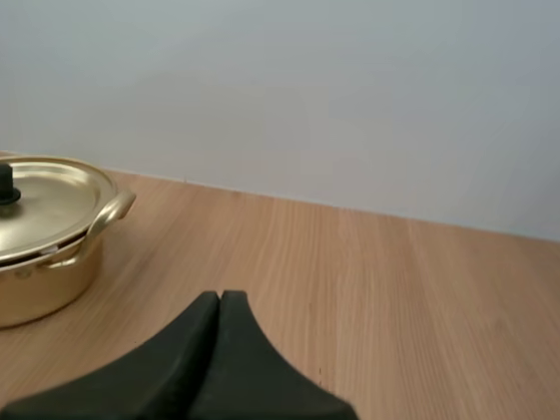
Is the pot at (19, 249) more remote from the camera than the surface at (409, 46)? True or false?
False

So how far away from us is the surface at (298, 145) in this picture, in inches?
Around 18.2 inches

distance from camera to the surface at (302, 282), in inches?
Around 14.2 inches

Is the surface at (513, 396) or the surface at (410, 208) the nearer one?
The surface at (513, 396)

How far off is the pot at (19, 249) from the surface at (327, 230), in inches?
Around 11.8 inches

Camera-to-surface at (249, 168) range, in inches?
Around 19.1 inches

